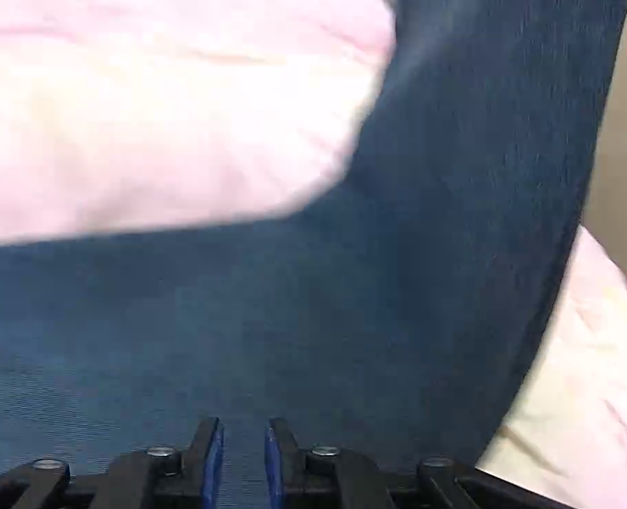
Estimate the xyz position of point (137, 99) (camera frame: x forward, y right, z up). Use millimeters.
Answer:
(438, -158, 146)

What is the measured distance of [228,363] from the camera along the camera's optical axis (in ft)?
0.868

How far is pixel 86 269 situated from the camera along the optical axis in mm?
280

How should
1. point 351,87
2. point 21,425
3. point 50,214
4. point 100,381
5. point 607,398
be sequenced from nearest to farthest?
point 21,425 < point 100,381 < point 50,214 < point 607,398 < point 351,87

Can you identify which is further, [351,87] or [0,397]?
[351,87]

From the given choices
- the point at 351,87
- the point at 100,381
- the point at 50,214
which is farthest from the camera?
the point at 351,87

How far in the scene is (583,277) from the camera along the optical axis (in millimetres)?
483

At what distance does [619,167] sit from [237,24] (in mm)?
1038

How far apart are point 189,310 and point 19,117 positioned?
240mm

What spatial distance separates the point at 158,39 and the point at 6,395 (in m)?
0.459

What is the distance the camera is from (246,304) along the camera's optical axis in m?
0.298

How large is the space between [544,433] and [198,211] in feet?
0.929

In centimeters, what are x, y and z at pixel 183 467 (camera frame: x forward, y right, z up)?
(9.7, -2.6, -4.4)

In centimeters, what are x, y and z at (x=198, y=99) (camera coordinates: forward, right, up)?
(47.1, -10.7, 15.2)

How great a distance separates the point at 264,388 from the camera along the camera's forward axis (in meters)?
0.259

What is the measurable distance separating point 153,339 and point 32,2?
501 millimetres

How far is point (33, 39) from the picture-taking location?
476mm

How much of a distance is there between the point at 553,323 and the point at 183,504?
1.286 ft

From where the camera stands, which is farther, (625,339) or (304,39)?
(304,39)

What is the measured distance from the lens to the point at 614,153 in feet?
3.761

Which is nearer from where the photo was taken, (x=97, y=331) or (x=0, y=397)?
(x=0, y=397)

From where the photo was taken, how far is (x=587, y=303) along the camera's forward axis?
45.2cm

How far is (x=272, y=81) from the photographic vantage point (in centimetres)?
55.6
